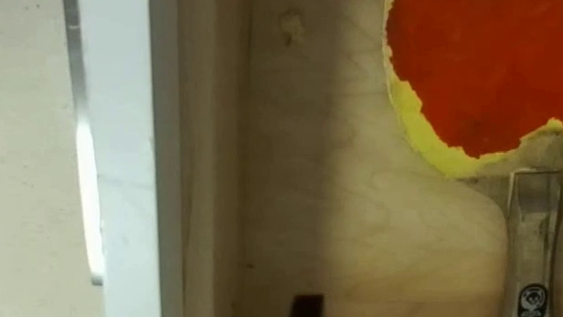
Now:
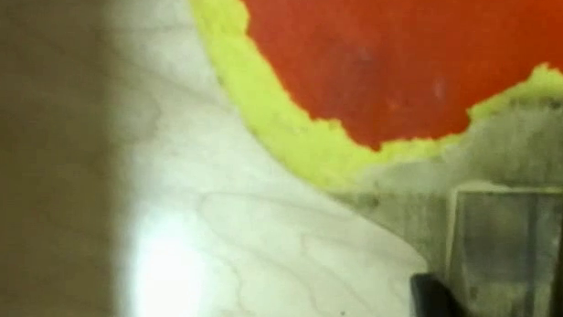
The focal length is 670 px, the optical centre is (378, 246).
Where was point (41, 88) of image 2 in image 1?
[293, 123]
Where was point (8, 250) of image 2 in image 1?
[264, 203]
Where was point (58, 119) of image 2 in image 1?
[300, 138]
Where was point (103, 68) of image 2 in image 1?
[328, 113]
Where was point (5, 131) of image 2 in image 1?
[271, 144]
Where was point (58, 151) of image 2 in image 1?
[298, 153]
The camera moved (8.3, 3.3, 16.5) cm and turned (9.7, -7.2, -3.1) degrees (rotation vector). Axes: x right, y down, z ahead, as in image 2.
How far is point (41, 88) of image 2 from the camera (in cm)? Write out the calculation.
In image 1: (293, 123)
Lens distortion: small
Without the rotation = (293, 123) rotated by (-9.7, 7.2, 3.1) degrees = (382, 236)
Shift in x = 382 - 41 = 341 px
Pixels from centre = 382 - 378 = 4 px
Depth = (focal length * move right - pixels from centre * move ahead) / shift = (670 * 8.3 - 4 * 16.5) / 341 = (5561 - 66) / 341 = 5495 / 341 = 16.1 cm
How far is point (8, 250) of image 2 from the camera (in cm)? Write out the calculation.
In image 1: (264, 203)
Lens distortion: small
Without the rotation = (264, 203) rotated by (-9.7, 7.2, 3.1) degrees = (349, 313)
Shift in x = 349 - 8 = 341 px
Pixels from centre = 349 - 378 = -29 px
Depth = (focal length * move right - pixels from centre * move ahead) / shift = (670 * 8.3 - (-29) * 16.5) / 341 = (5561 - (-478.5)) / 341 = 6039.5 / 341 = 17.7 cm
